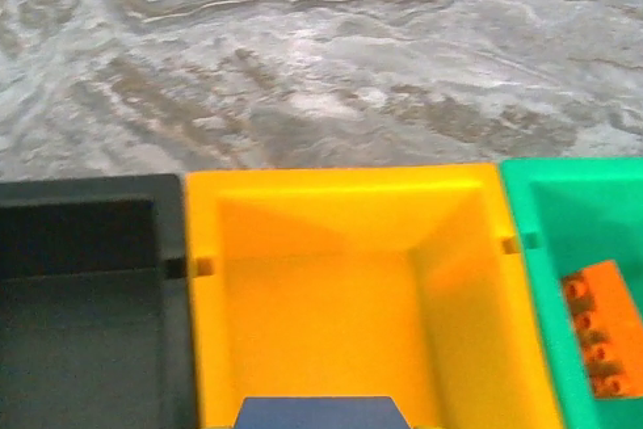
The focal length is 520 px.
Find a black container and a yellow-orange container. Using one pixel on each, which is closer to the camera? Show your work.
Black container: pixel (41, 327), depth ≈ 22.7 cm
Yellow-orange container: pixel (344, 281), depth ≈ 25.5 cm
Depths: 22.7 < 25.5
Closer: black container
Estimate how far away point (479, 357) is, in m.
0.212
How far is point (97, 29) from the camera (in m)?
0.276
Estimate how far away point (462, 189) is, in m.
0.200
